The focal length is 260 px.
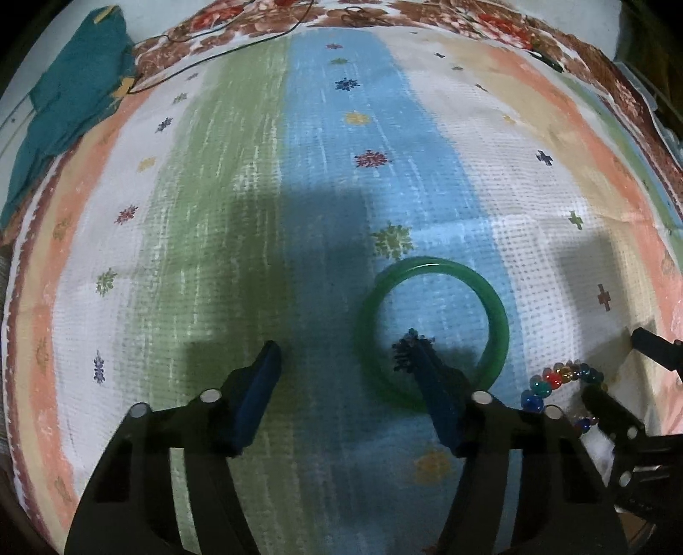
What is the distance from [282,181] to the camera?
150 millimetres

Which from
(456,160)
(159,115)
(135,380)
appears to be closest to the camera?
(135,380)

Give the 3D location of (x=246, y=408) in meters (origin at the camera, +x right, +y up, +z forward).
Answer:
(-0.032, -0.041, 0.073)

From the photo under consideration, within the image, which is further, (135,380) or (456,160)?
(456,160)

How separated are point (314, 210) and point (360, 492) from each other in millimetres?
146

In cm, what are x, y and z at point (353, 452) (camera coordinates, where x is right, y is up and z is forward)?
(0.3, -7.5, 9.8)

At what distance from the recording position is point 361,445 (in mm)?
99

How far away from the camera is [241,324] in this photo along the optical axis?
0.392ft

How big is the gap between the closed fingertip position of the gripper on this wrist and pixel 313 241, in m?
0.058

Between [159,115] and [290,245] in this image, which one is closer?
[290,245]

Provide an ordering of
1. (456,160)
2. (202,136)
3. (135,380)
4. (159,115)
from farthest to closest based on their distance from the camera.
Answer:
(159,115)
(202,136)
(456,160)
(135,380)

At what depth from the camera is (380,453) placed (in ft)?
0.321

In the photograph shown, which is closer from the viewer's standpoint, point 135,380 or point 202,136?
point 135,380

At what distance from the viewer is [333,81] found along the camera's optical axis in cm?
19.4

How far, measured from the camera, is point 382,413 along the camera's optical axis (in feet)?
0.345

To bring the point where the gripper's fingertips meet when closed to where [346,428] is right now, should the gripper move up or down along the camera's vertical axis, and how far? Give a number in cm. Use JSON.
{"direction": "down", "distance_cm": 3.0}

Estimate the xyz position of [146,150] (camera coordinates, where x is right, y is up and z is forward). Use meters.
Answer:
(-0.192, 0.126, 0.173)

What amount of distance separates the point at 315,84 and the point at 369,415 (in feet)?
0.852

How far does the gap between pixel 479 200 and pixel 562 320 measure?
8.8 centimetres

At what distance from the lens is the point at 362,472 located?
0.094 m

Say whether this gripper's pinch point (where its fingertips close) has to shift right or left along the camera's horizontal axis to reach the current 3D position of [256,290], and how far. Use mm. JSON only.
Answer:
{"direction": "left", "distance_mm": 44}

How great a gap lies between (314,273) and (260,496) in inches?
4.52

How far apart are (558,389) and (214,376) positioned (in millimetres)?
180

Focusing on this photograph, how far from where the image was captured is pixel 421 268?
0.127 metres

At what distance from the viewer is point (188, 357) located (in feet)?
0.366

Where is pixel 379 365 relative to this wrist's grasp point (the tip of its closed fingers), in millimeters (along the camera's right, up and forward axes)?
(15, -3, -17)

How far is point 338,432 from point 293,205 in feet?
0.395
